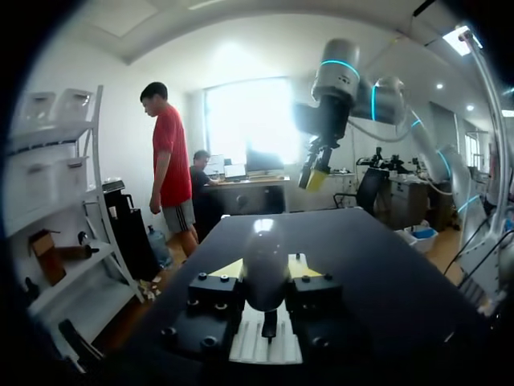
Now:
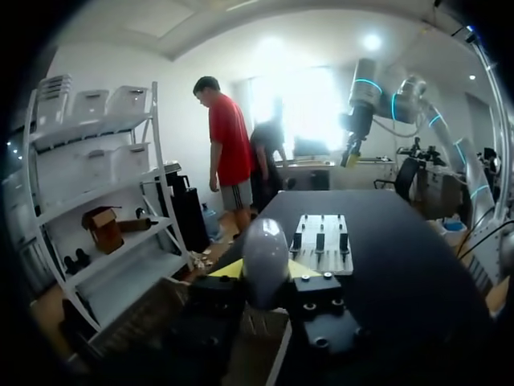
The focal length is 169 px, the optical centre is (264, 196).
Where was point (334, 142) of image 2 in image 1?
[289, 156]
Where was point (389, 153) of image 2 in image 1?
[348, 164]
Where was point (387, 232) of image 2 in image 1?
[368, 274]
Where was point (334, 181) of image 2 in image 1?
[289, 197]
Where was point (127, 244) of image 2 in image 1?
[71, 274]
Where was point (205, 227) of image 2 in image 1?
[152, 251]
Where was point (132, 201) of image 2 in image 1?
[75, 223]
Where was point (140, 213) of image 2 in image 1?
[82, 238]
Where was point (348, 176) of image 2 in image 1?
[305, 191]
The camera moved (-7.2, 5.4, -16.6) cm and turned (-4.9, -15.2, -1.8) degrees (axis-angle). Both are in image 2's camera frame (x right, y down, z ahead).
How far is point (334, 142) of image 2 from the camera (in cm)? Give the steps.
In image 1: (289, 156)
Lens distortion: too large to triangulate
Estimated depth ≈ 271.9 cm
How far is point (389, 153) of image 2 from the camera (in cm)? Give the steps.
In image 1: (348, 164)
Lens distortion: too large to triangulate
Estimated depth ≈ 236.9 cm
